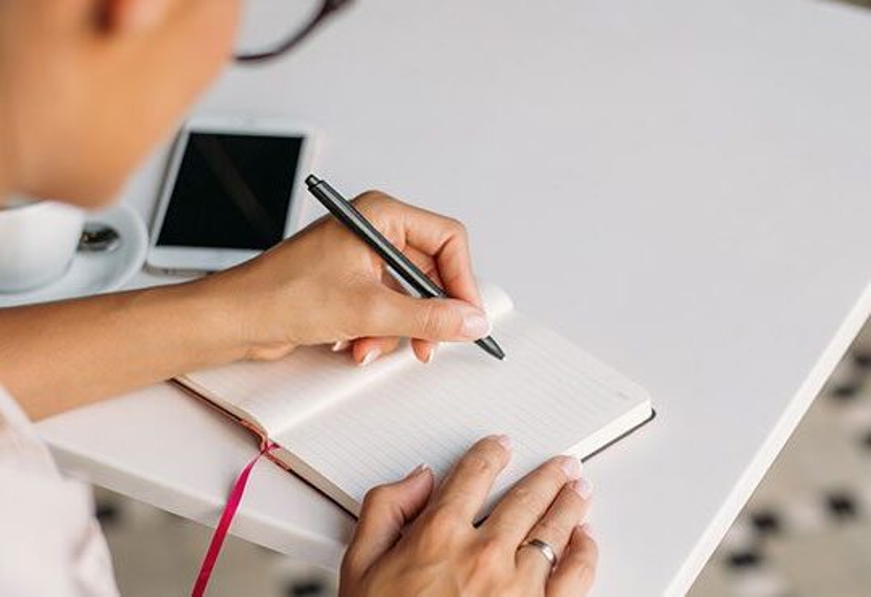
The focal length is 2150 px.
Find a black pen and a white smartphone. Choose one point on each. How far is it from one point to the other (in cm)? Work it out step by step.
Black pen: pixel (384, 249), depth: about 106.7 cm
White smartphone: pixel (229, 192), depth: about 116.3 cm
Gap in the image plane: about 9.2 cm
Depth gap = 116.3 - 106.7 = 9.6 cm
Total distance = sqrt(gap in the image plane^2 + depth gap^2) = sqrt(9.2^2 + 9.6^2) = 13.3 cm
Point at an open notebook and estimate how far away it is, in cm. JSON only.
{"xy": [428, 405], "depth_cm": 103.3}
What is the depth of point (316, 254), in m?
1.066
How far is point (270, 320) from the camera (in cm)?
104.7
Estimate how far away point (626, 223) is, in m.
1.148
